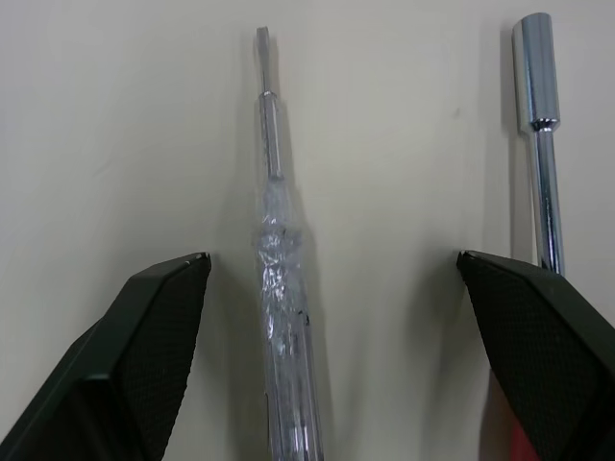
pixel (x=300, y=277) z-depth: 100 mm
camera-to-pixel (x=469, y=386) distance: 97 mm
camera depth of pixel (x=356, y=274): 100 mm
